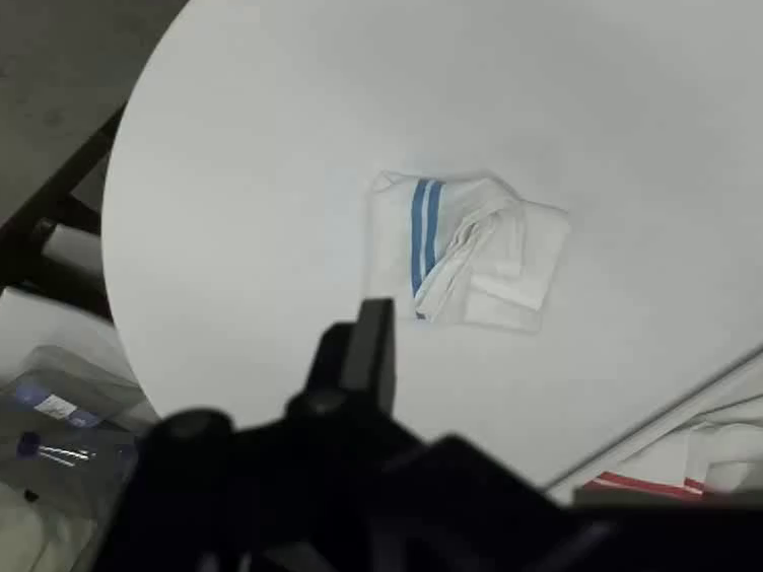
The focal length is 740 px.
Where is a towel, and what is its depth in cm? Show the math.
Position in the image: (466, 242)
Edges: (371, 241), (558, 259)
Size in the image = sqrt((558 - 371)**2 + (259 - 241)**2) = 188 px
Actual size ~ 18.2 cm
Depth = focal length * actual size / size in the image = 740 * 18.2 / 188 = 71.6 cm
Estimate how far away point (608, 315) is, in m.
0.75
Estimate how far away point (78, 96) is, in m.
1.48
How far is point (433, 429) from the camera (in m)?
0.84
